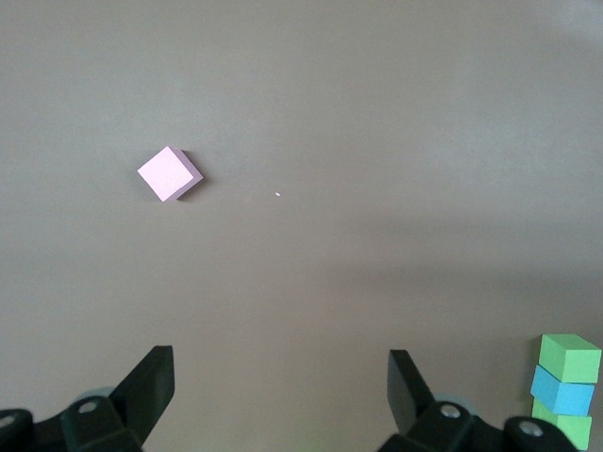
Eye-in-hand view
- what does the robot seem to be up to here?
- probably stacking blocks
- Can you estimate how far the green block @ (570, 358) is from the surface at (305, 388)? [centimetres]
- The distance is about 45.1 cm.
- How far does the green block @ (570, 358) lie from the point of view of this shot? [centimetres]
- 60.3 cm from the camera.
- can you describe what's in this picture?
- a robot gripper's two black fingers reach over a plain greyish surface with a pale pink block on its own and a few green and blue blocks together at the lower right.
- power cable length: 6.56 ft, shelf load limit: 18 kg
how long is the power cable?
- the power cable is 6.56 ft long.
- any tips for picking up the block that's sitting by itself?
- line the fingers up with two opposite sides
